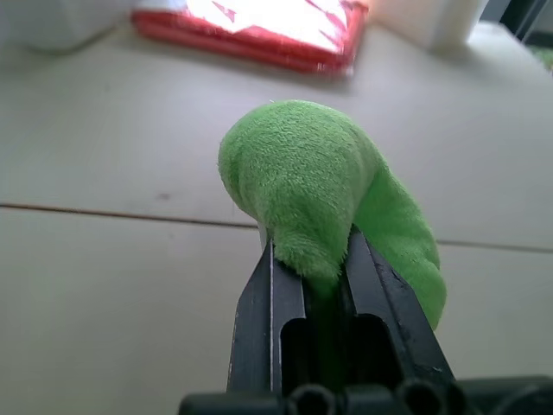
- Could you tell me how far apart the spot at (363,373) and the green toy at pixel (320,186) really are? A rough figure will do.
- 4 centimeters
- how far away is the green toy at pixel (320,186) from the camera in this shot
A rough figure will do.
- 7 centimeters
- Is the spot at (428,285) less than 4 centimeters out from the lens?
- no
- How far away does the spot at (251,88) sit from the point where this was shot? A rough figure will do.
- 28 centimeters
